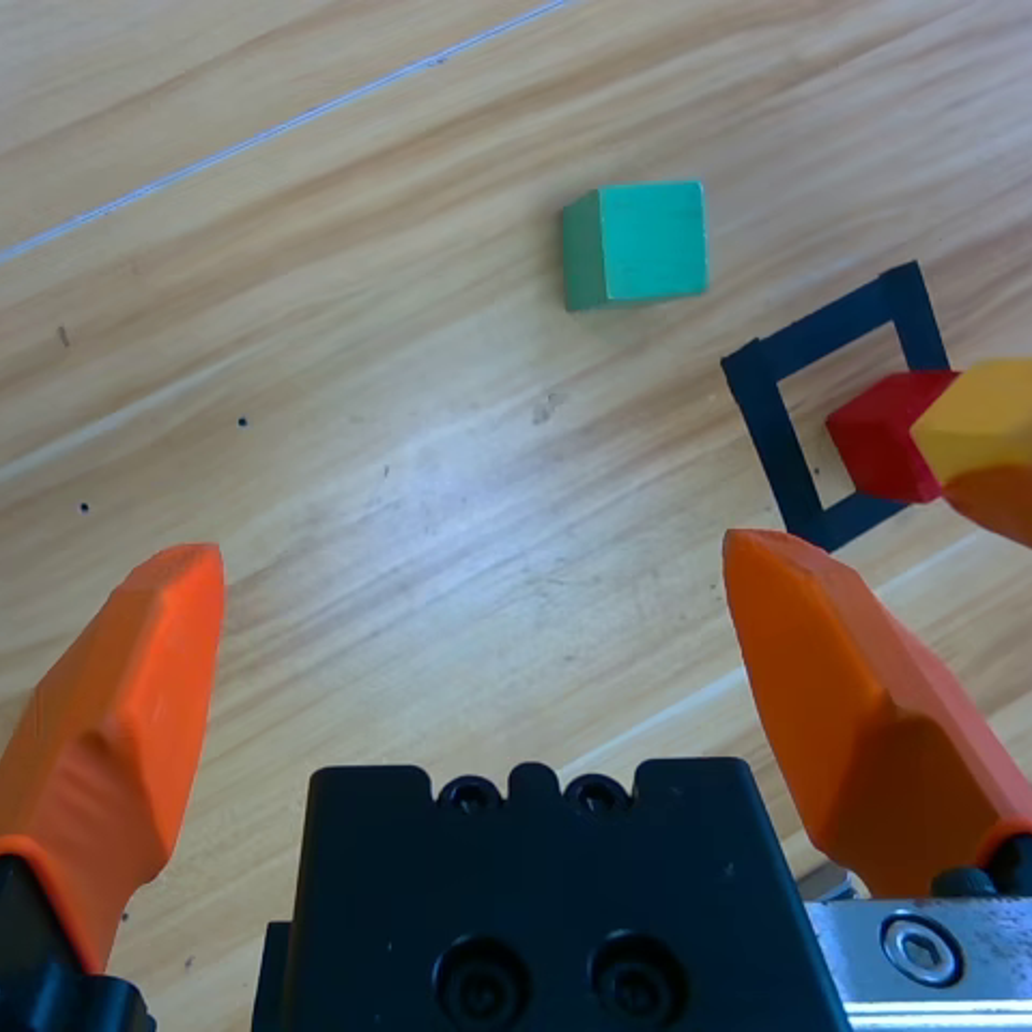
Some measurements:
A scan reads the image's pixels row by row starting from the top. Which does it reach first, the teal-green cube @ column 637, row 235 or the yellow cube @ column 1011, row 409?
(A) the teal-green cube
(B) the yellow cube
(A) the teal-green cube
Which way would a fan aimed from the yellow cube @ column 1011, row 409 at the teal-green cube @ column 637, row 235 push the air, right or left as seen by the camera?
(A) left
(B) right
(A) left
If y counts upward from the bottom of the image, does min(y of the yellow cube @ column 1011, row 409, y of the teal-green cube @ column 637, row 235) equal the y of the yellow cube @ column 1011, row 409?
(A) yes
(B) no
(A) yes
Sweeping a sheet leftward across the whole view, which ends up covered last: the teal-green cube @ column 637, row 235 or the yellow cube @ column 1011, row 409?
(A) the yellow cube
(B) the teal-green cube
(B) the teal-green cube
